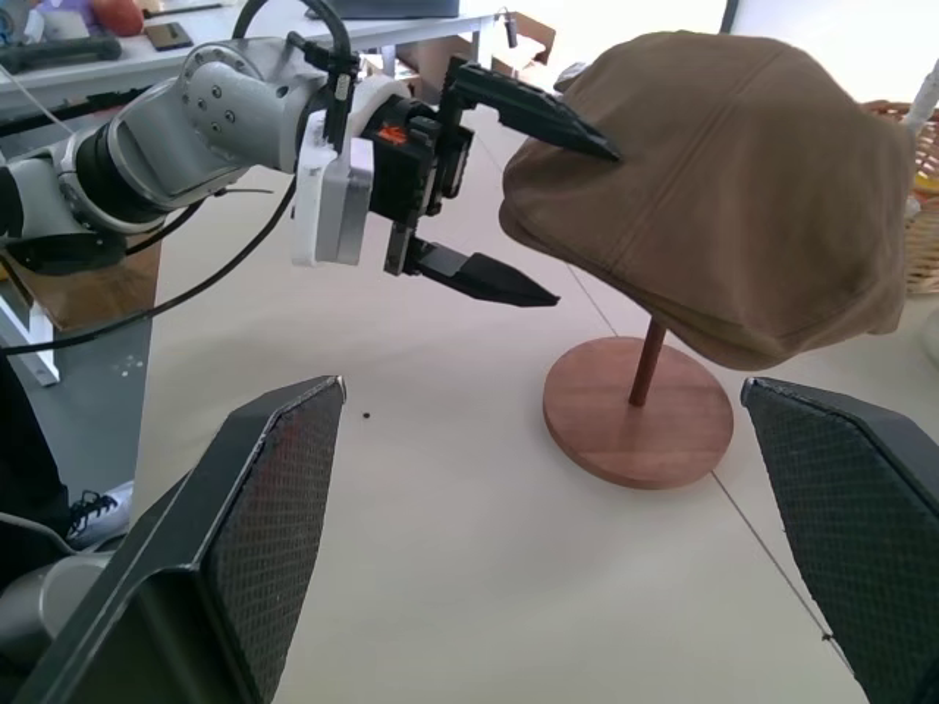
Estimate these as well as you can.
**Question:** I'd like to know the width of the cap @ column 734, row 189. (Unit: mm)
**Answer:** Probably around 200 millimeters.

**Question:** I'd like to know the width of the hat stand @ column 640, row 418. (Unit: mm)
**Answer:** Probably around 139 millimeters.

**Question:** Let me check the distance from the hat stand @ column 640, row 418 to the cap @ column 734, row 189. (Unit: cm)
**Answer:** Estimated: 19.9 centimeters.

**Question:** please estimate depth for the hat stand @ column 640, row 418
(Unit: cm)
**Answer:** Looks like 41.9 centimeters.

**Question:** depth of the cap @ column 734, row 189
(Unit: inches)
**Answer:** It's about 10.3 inches away.

